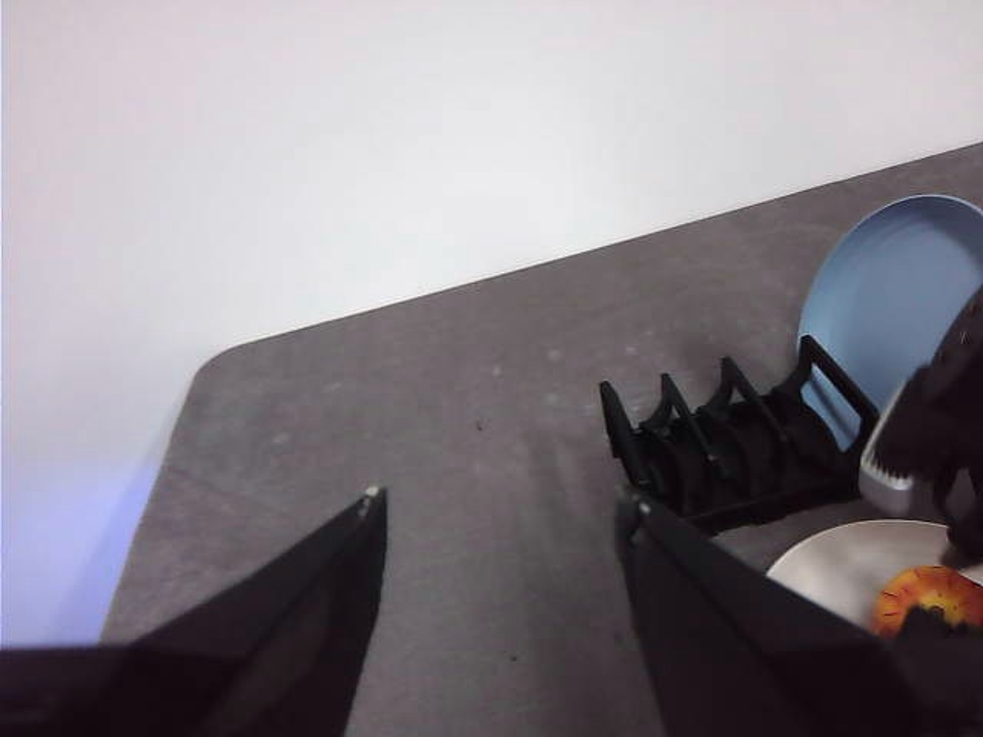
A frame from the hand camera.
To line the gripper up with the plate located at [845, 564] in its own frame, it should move 0.231 m right and 0.217 m down.
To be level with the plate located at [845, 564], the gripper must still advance 0.282 m.
